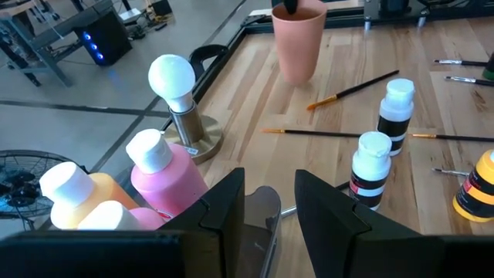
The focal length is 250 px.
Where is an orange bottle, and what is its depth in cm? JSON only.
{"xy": [76, 189], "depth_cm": 18.1}
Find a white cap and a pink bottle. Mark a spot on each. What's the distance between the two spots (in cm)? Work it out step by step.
White cap: at (148, 150), depth ≈ 17.9 cm
Pink bottle: at (167, 181), depth ≈ 19.3 cm
Difference across the image ≈ 2.6 cm
Depth difference = 19.3 - 17.9 = 1.4 cm
Straight-line distance = √(difference across the image² + depth difference²) = √(2.6² + 1.4²) = 3.0 cm
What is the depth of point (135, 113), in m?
2.153
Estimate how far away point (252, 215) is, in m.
0.282
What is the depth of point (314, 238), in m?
0.083
